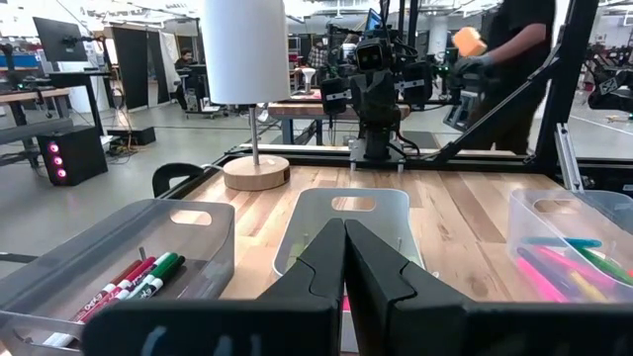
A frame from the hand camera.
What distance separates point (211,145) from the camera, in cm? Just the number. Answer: 406.1
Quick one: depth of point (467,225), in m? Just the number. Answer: 0.481
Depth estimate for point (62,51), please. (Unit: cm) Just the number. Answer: 302.5
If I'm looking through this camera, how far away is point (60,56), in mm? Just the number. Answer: 3019
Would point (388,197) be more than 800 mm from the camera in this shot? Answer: Nope
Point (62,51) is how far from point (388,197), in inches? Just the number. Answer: 151.6
